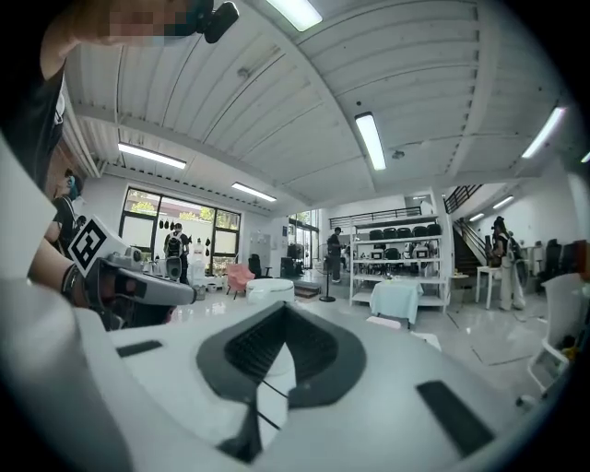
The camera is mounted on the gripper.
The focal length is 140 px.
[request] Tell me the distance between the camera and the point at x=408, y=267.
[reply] The depth at the point at x=408, y=267 is 4.92 metres.
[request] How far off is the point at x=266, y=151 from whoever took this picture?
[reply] Relative to the camera, the point at x=266, y=151 sits at a depth of 2.17 metres.
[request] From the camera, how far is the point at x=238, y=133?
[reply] The image puts the point at x=238, y=133 at a depth of 1.72 metres.
